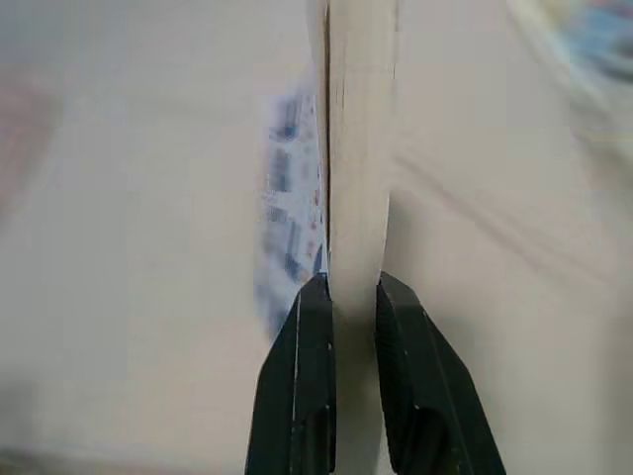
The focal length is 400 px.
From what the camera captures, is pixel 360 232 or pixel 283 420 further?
pixel 360 232

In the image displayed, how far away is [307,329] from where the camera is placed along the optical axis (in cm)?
7.7

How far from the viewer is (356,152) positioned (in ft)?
0.29

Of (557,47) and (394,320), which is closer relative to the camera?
(394,320)

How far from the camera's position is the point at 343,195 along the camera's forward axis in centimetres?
8.9

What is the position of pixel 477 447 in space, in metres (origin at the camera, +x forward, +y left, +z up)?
(0.061, -0.024, -0.033)

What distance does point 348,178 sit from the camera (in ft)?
0.29

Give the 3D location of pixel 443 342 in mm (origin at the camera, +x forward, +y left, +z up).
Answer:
(76, -24, -21)

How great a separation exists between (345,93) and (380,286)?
0.141 feet

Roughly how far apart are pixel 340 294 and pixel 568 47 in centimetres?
43.1

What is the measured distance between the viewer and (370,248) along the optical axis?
0.296ft

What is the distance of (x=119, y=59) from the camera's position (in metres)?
0.83

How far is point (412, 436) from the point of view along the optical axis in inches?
2.67

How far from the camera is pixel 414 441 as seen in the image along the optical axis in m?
0.07

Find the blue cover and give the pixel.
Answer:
(291,199)

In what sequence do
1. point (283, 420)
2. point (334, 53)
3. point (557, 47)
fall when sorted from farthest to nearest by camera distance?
point (557, 47), point (334, 53), point (283, 420)

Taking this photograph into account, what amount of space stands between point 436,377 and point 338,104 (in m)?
0.06

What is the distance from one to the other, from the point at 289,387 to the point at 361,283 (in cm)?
3.1
